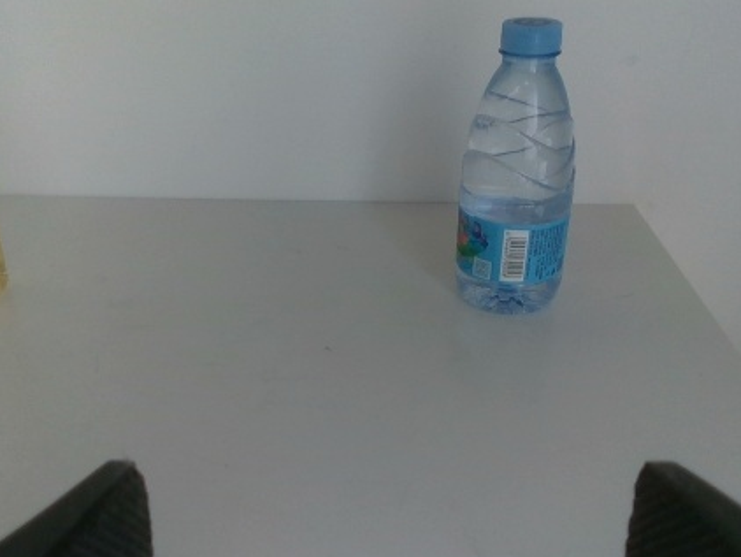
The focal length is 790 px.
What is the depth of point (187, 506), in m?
0.342
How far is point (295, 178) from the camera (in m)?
0.641
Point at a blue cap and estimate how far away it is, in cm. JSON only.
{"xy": [529, 37], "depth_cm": 41.4}
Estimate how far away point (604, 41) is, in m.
0.582
